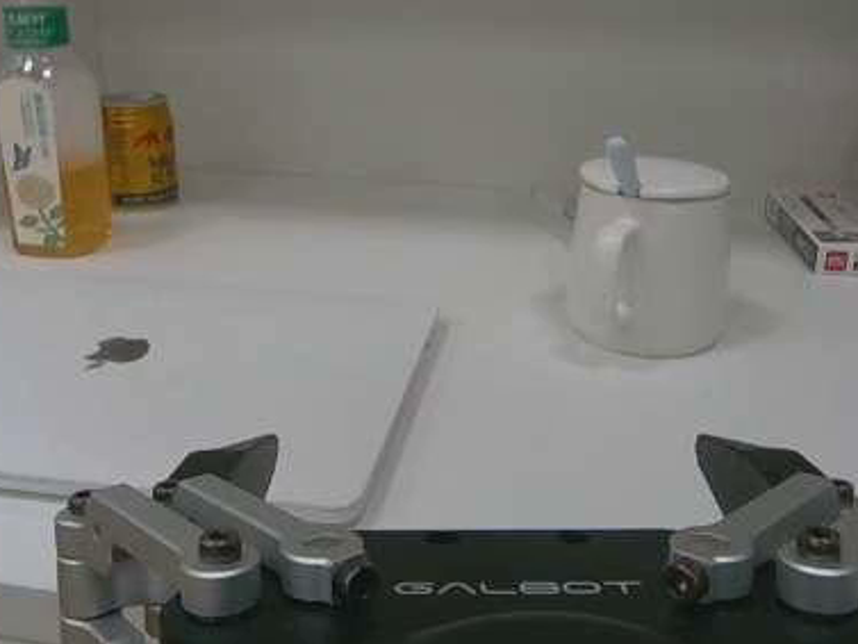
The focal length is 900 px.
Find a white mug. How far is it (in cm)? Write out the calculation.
Pixel: (645, 253)
Opposite edges: (632, 353), (668, 158)
Apparent size = √((668 - 632)² + (353 - 158)²) = 198 px
Physical size ≈ 11.3 cm
Depth = focal length × physical size / apparent size = 900 × 11.3 / 198 = 51.4 cm
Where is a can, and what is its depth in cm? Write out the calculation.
Pixel: (137, 149)
Opposite edges: (137, 94), (144, 203)
Apparent size = √((144 - 137)² + (203 - 94)²) = 109 px
Physical size ≈ 8.8 cm
Depth = focal length × physical size / apparent size = 900 × 8.8 / 109 = 72.7 cm
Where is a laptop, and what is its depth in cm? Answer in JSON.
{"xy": [85, 383], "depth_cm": 43.4}
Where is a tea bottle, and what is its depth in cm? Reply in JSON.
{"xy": [46, 110], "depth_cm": 59.5}
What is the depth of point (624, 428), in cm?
42.5
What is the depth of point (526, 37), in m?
0.781
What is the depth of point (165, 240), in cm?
67.7
